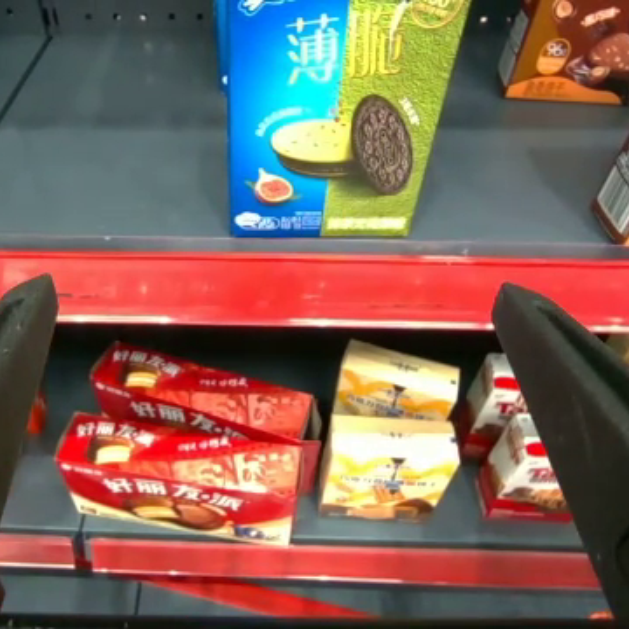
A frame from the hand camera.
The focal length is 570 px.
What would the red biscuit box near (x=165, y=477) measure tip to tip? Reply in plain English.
Somewhere around 22.9 cm.

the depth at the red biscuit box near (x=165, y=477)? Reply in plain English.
Roughly 54.0 cm from the viewpoint.

